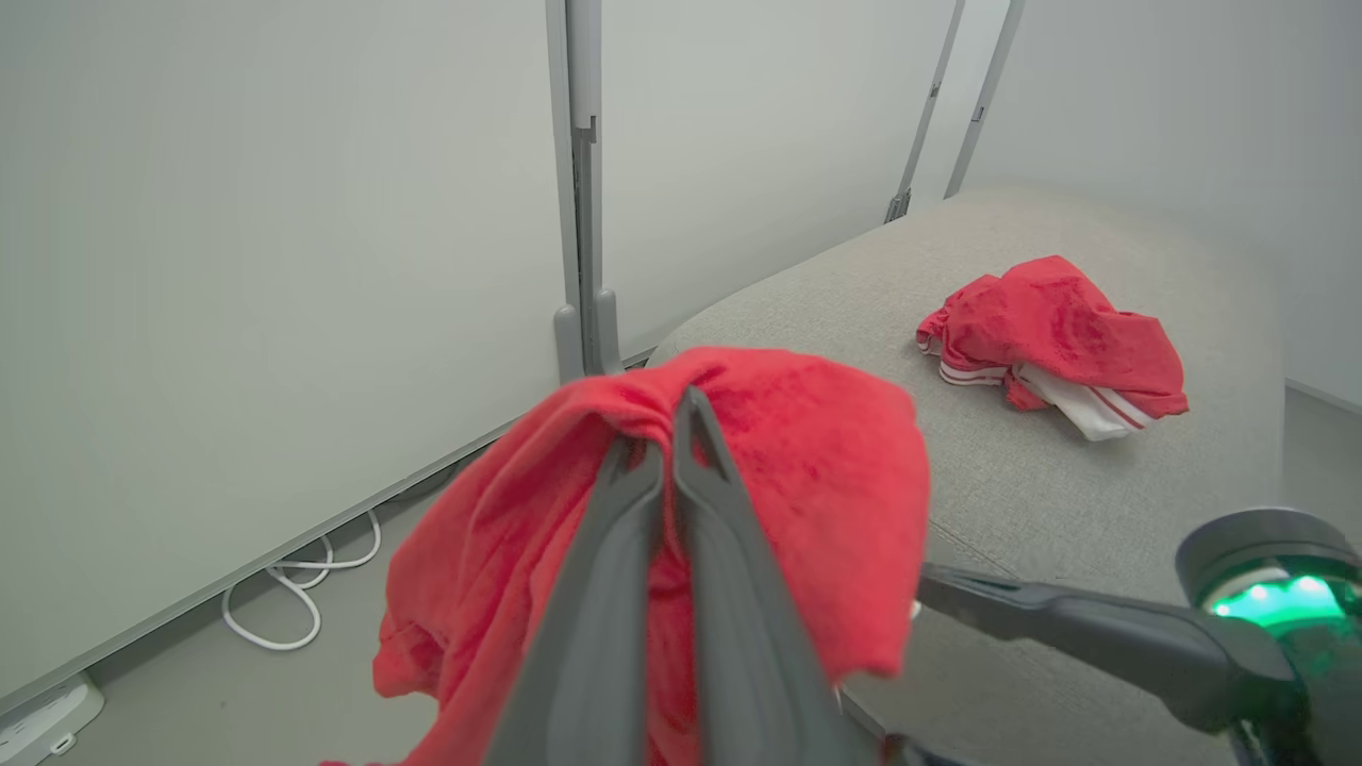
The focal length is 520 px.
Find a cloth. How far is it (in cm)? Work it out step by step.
Pixel: (1028, 333)
Opposite edges: (1037, 407), (1088, 280)
Span in pixels = sqrt((1088 - 1037)^2 + (407 - 280)^2) = 137 px
Real span ≈ 11.3 cm
Depth = focal length * real span / span in pixels = 520 * 11.3 / 137 = 42.9 cm
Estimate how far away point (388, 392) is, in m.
0.64
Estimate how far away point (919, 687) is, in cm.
41.3
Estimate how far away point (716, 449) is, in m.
0.09
